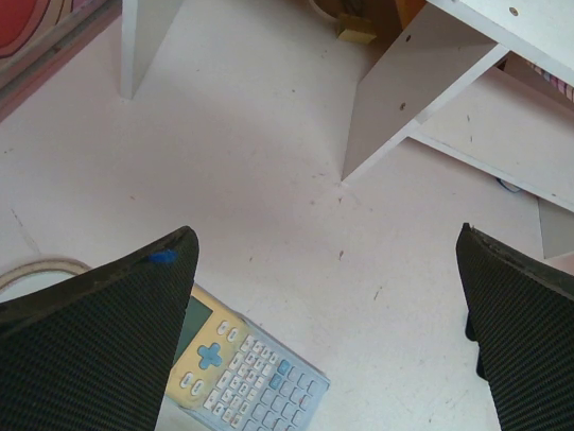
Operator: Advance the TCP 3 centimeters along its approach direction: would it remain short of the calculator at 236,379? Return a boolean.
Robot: false
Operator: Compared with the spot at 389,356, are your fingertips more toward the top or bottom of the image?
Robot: The fingertips are closer to the top edge than the spot at 389,356.
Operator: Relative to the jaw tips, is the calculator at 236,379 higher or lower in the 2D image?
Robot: In the 2D image, the calculator at 236,379 appears lower than the jaw tips.
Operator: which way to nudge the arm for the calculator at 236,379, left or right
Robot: I'm going with left.
